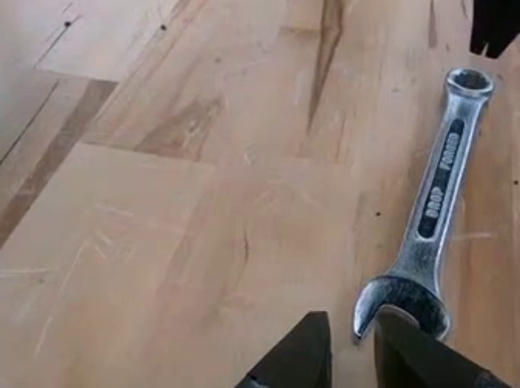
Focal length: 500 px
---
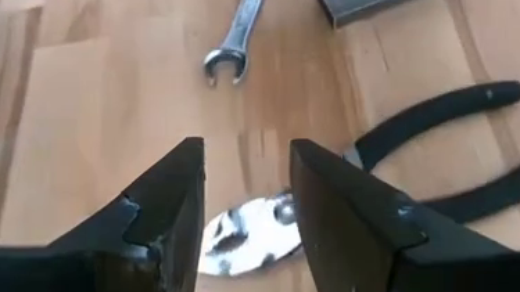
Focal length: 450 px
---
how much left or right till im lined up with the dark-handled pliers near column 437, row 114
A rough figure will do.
Right: 8 centimeters

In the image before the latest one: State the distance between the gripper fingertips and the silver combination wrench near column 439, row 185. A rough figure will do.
6 centimeters

